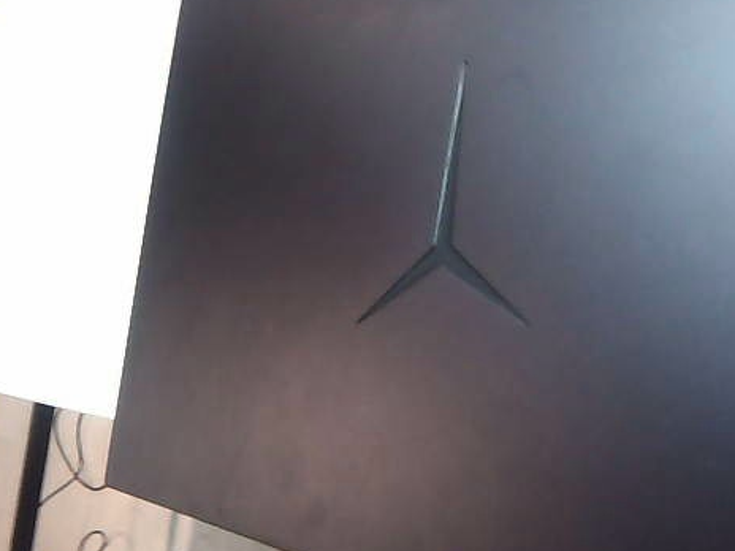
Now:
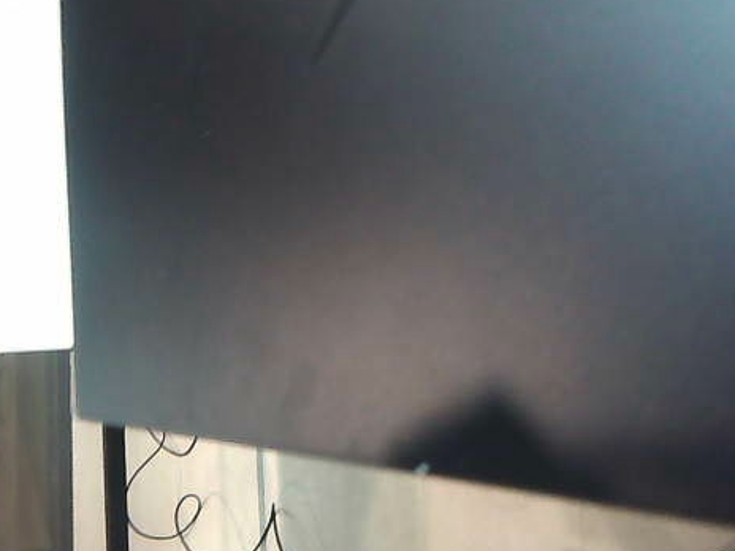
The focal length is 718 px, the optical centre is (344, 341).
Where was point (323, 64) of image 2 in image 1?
[364, 311]
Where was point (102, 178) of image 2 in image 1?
[165, 303]
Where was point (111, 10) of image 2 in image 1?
[202, 190]
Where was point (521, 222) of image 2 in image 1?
[467, 453]
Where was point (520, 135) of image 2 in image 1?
[474, 406]
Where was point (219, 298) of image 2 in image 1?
[254, 426]
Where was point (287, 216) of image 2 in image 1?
[319, 392]
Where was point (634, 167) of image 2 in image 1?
[527, 446]
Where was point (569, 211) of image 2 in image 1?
[492, 456]
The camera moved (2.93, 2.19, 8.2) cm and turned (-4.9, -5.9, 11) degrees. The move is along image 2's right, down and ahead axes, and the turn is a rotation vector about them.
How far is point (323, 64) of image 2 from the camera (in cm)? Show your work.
Same point in image 1: (364, 311)
Lens distortion: small
Corrected for the turn = (364, 311) rotated by (4.9, 5.9, -11) degrees = (426, 238)
Disparity in y = 238 − 64 = 174 px
Pixels from centre = 238 − 341 = -103 px
Depth = (focal length × move down − pixels from centre × move ahead) / disparity = (718 × 2.19 − (-103) × 8.2) / 174 = (1572.42 − (-844.6)) / 174 = 2417.02 / 174 = 13.9 cm
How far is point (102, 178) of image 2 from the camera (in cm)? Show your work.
Same point in image 1: (165, 303)
Lens distortion: small
Corrected for the turn = (165, 303) rotated by (4.9, 5.9, -11) degrees = (231, 270)
Disparity in x = 231 − 102 = 129 px
Pixels from centre = 231 − 344 = -113 px
Depth = (focal length × move right − pixels from centre × move ahead) / disparity = (718 × 2.93 − (-113) × 8.2) / 129 = (2103.74 − (-926.6)) / 129 = 3030.34 / 129 = 23.5 cm
